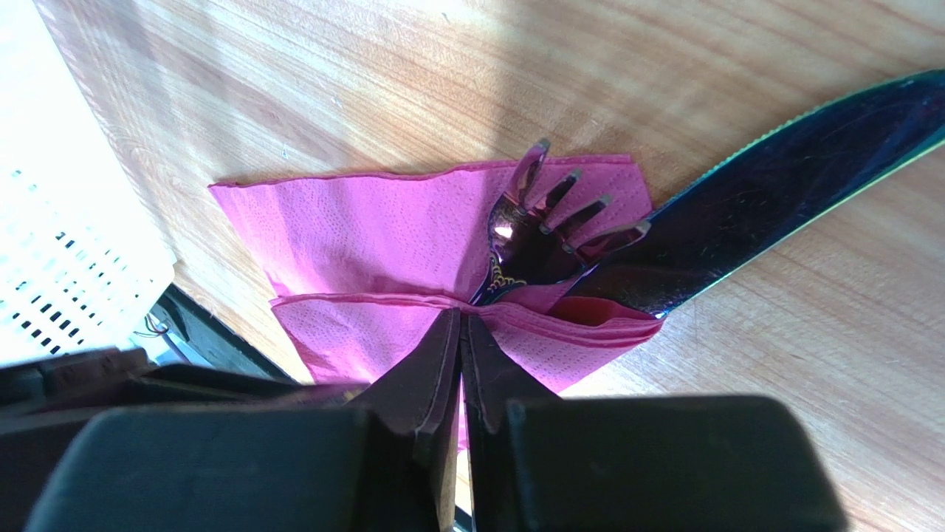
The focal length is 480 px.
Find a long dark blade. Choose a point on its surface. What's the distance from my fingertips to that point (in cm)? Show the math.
Where the fingertips would meet: pixel (464, 319), depth ≈ 14.9 cm
Long dark blade: pixel (847, 142), depth ≈ 7.0 cm
Forward = object depth - fingertip depth = 7.0 - 14.9 = -7.9 cm
Right of the fingertips ≈ 5.7 cm
Down from the fingertips ≈ -3.5 cm
Straight-line distance = √(forward² + right² + down²) = √((-7.9)² + 5.7² + (-3.5)²) = 10.4 cm
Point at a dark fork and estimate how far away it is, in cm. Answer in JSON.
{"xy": [533, 256], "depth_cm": 12.0}
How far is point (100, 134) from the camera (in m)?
0.249
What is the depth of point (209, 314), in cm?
42.2
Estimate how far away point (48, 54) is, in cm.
20.5
